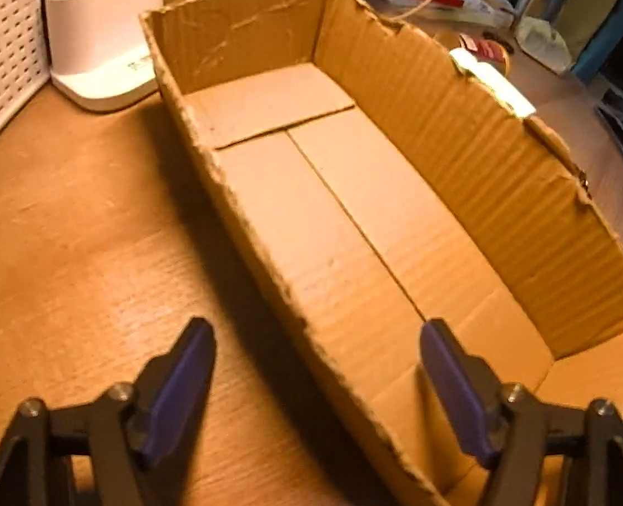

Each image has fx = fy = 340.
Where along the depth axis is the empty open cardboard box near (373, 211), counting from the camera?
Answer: 16.9 centimeters
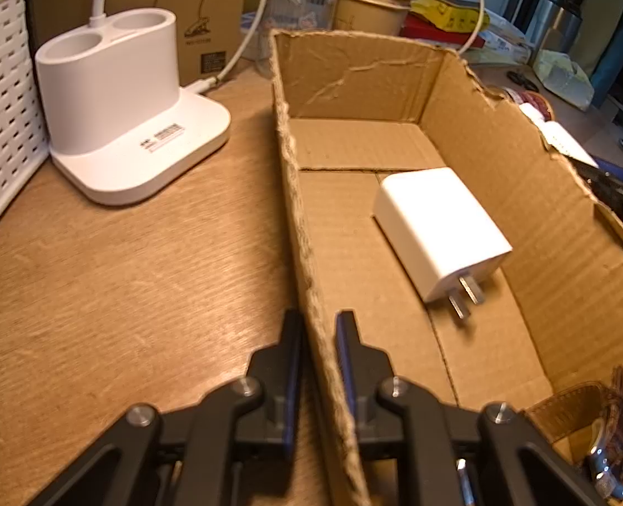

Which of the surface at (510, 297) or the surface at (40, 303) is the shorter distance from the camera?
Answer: the surface at (40, 303)
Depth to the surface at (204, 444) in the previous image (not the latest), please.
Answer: 10.6 centimeters
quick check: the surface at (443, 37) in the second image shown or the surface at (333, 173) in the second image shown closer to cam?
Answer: the surface at (333, 173) in the second image shown
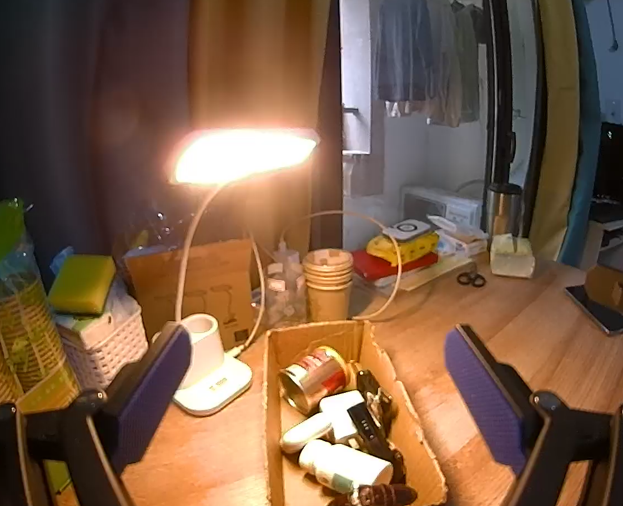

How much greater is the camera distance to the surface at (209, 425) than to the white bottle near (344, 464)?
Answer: 9.3 centimeters
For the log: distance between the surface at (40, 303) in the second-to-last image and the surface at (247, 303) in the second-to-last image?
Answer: 9.8 centimeters
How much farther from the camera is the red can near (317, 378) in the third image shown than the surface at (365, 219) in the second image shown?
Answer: 17.1 centimeters
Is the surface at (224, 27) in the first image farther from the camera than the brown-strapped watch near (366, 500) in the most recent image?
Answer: no
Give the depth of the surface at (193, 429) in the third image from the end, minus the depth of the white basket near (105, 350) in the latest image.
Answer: -18.1 centimeters
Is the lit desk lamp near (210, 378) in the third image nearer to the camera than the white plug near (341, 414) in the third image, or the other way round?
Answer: the white plug
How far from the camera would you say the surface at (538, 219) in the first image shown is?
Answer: 13.5 centimeters
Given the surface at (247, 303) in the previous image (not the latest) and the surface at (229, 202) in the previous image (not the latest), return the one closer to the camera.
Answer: the surface at (247, 303) in the previous image (not the latest)
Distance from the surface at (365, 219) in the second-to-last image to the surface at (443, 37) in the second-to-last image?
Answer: 37.1 centimeters
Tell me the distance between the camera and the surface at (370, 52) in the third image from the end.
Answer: 17.5 centimeters
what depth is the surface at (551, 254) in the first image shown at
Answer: 13.4 centimeters
